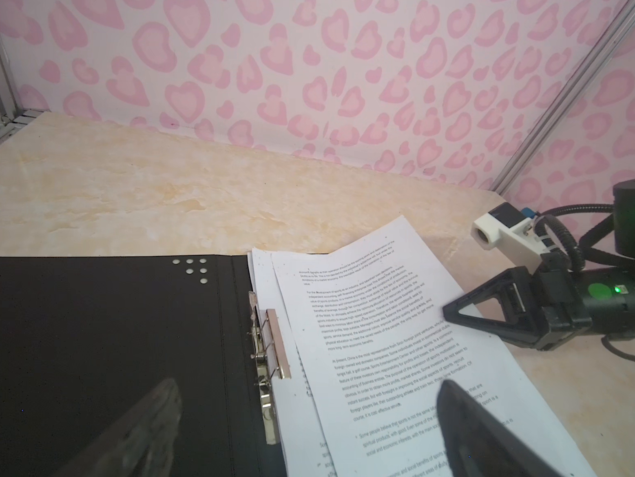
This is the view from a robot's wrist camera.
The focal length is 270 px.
* **relative depth the spot at pixel (x=436, y=168) wrt the spot at pixel (x=123, y=195) (centimeters):** 42.6
* **the spot at pixel (x=425, y=337) camera depth (centimeters):** 33.1
* **the spot at pixel (x=274, y=68) distance to camera (centimeters):** 54.5
* **the spot at pixel (x=153, y=291) camera range (centimeters):** 27.7
* **camera-to-spot at pixel (x=416, y=412) distance (centimeters):** 27.2
* **the spot at pixel (x=274, y=24) camera depth (centimeters):** 50.3
* **estimated 3D distance, the spot at pixel (x=416, y=412) to the spot at pixel (x=425, y=337) (centimeters):** 8.2
